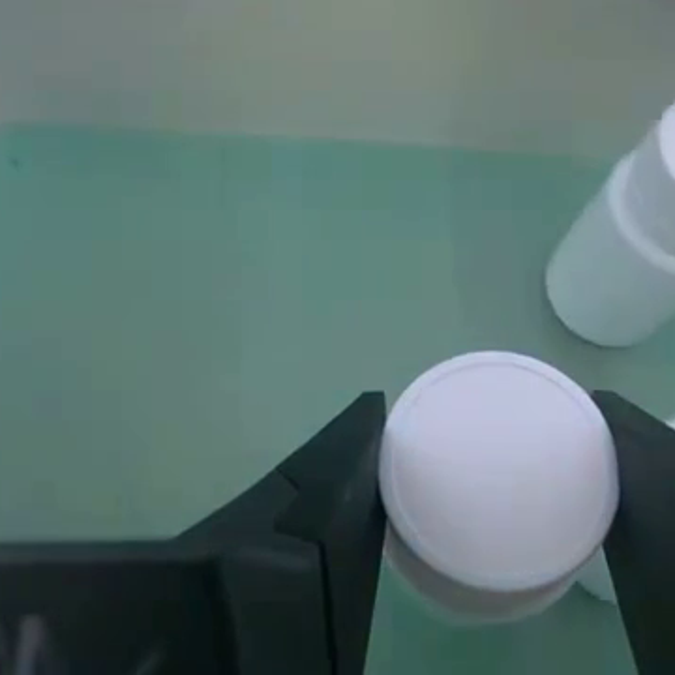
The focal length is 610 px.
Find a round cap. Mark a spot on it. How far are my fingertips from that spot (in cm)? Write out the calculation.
Where the fingertips would meet: at (480, 443), depth ~ 10.9 cm
Round cap: at (499, 465), depth ~ 8.7 cm
Forward = object depth - fingertip depth = 8.7 - 10.9 = -2.2 cm
Right of the fingertips ~ 0.1 cm
Down from the fingertips ~ 0.0 cm
Distance = sqrt(forward**2 + right**2 + down**2) = sqrt((-2.2)**2 + 0.1**2 + 0.0**2) = 2.2 cm
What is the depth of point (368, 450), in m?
0.085
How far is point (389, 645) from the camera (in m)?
0.148
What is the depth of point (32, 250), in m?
0.175
